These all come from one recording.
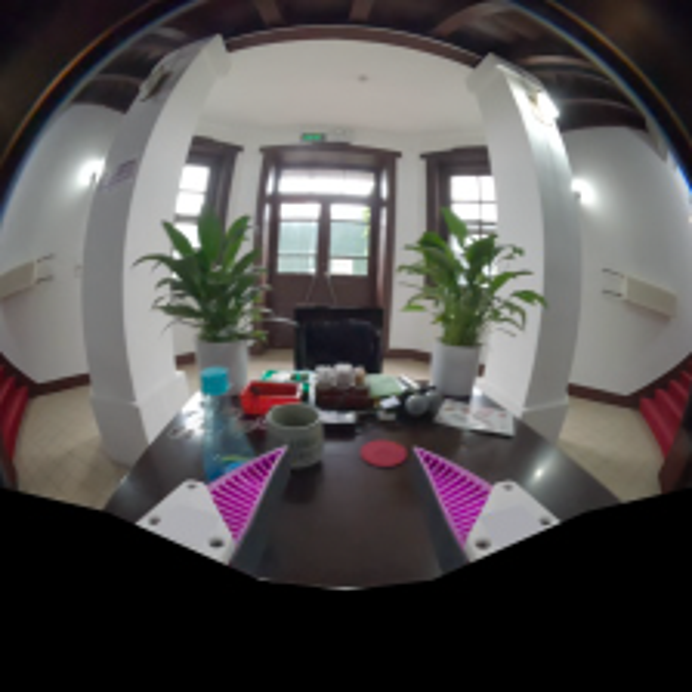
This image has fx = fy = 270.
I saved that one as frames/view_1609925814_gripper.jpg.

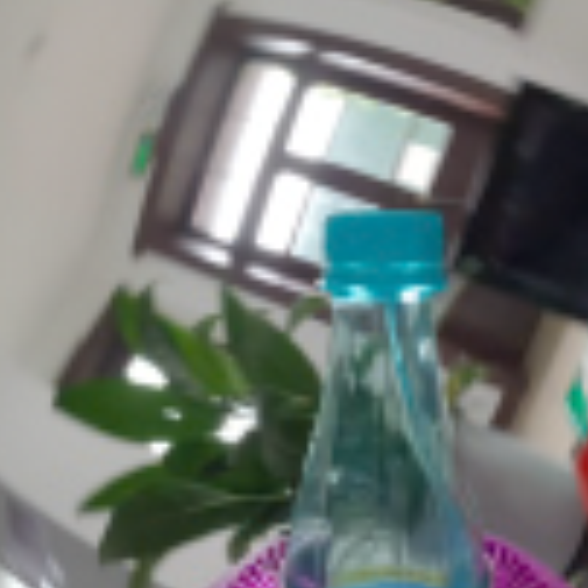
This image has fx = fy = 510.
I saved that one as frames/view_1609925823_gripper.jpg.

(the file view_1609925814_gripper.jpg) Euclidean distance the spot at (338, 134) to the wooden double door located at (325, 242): 1.93 meters
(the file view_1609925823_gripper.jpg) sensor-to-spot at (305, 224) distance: 4.35 meters
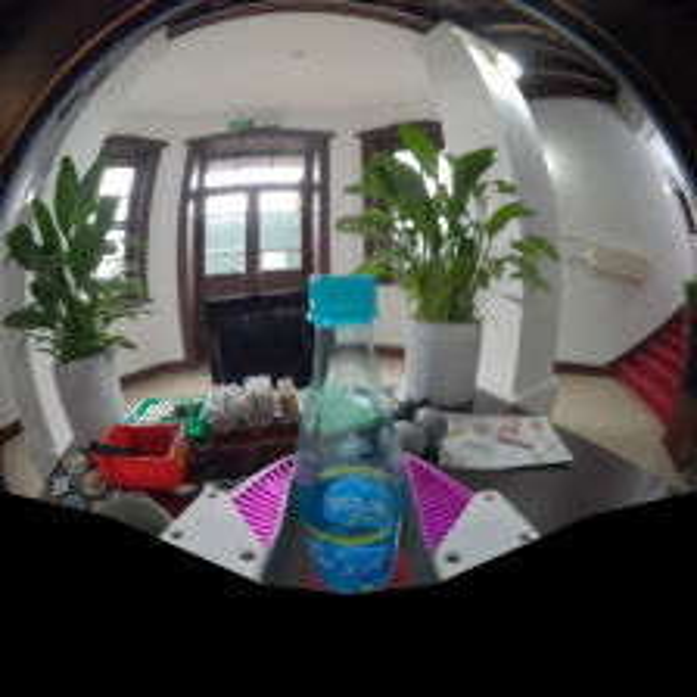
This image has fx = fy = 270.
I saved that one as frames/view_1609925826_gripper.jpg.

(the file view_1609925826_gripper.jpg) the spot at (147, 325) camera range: 2.92 meters
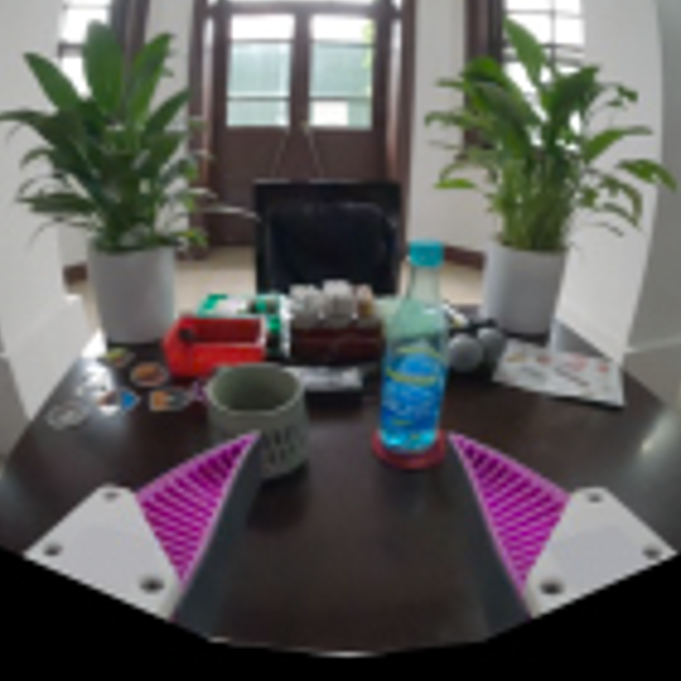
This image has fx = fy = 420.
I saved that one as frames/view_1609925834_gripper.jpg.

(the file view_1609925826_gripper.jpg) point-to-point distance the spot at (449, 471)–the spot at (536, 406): 1.13 meters
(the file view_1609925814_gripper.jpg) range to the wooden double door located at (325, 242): 4.15 meters
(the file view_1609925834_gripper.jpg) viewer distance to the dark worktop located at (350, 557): 0.34 meters
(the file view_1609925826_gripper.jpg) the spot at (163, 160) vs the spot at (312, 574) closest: The spot at (312, 574)
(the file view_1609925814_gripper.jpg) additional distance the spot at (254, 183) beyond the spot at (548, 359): 2.48 meters
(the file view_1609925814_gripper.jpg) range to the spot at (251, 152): 3.34 meters
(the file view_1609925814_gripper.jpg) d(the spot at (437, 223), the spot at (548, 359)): 3.34 meters
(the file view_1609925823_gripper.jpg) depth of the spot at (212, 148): 4.45 meters
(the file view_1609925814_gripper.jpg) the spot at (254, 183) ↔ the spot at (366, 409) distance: 4.21 meters
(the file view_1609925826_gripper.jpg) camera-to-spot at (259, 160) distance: 3.40 meters
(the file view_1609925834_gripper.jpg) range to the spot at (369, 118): 4.05 meters
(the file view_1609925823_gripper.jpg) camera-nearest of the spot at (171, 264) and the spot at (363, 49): The spot at (363, 49)
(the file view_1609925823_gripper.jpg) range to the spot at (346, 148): 4.16 meters
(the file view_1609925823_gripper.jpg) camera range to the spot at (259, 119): 4.27 meters
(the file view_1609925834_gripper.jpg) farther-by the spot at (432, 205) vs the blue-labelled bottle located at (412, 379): 3.86 meters
